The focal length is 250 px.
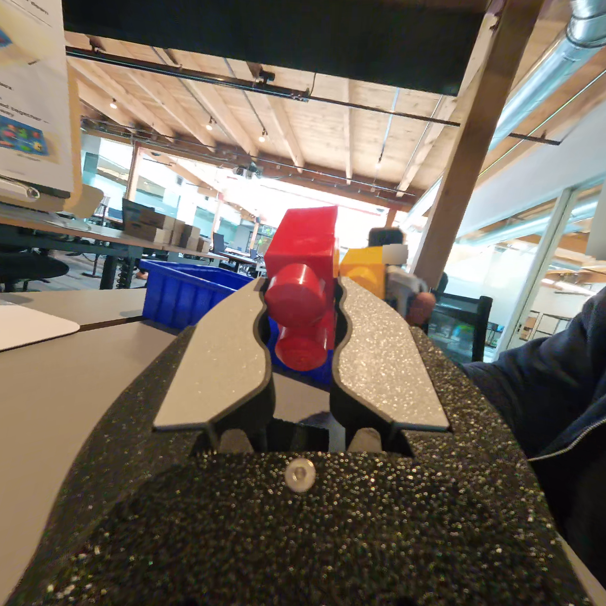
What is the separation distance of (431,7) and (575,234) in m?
3.783

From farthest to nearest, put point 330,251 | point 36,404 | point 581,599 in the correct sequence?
point 36,404, point 330,251, point 581,599

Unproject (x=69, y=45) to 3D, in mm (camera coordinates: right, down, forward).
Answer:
(-3690, -4075, 4025)

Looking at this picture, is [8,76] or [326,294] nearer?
[326,294]

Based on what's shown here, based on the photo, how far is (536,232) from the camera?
130.90 inches

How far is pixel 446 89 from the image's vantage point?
182.9 centimetres

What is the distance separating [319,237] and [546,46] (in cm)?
359.6

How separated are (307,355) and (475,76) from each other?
385.7cm

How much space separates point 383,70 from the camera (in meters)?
1.884

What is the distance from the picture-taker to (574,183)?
233.0 cm

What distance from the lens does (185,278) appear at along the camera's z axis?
429mm

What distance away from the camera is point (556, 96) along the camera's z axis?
2.563m

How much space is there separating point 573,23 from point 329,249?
2.502 meters

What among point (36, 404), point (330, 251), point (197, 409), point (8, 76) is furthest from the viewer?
point (8, 76)

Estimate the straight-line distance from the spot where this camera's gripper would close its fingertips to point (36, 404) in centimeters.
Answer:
24.7

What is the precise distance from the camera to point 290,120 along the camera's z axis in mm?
4614

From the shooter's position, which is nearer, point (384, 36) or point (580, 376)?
point (580, 376)

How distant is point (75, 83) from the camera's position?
0.372 metres

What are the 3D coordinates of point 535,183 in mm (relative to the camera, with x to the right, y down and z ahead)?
(2660, -1365, 2914)

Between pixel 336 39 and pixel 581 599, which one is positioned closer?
pixel 581 599

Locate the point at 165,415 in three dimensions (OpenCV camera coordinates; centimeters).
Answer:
(-3.4, 2.8, 6.3)

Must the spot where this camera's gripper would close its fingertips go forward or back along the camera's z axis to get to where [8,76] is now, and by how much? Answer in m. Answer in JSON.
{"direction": "forward", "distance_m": 0.160}

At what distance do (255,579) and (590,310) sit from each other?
0.513 metres

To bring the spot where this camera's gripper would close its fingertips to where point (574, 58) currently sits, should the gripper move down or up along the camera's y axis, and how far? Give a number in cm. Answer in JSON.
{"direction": "up", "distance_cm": 147.4}

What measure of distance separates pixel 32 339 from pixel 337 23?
2694 millimetres

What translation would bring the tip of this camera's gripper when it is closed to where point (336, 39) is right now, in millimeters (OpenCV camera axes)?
(250, -1960, 1761)

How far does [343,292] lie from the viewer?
0.111 m
